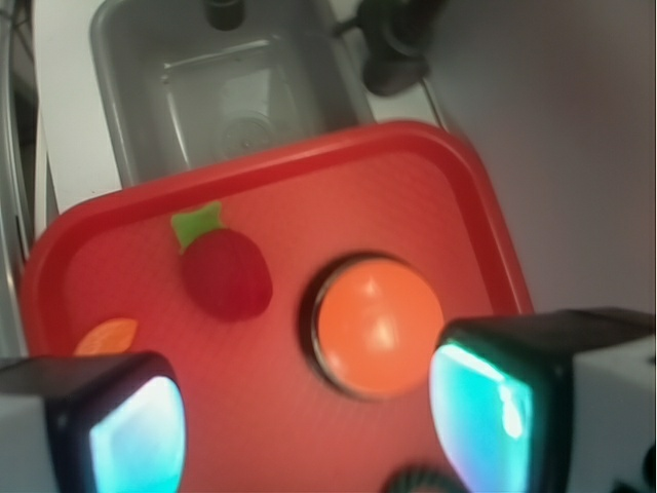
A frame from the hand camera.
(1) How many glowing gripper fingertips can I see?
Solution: Two
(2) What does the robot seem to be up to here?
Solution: Reaching for something on a red tray
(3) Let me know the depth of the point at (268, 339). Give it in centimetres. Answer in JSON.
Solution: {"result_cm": 20.6}
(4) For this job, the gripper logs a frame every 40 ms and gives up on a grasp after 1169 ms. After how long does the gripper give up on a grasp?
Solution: It gives up on a grasp after 1169 ms.
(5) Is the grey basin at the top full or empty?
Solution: It looks empty
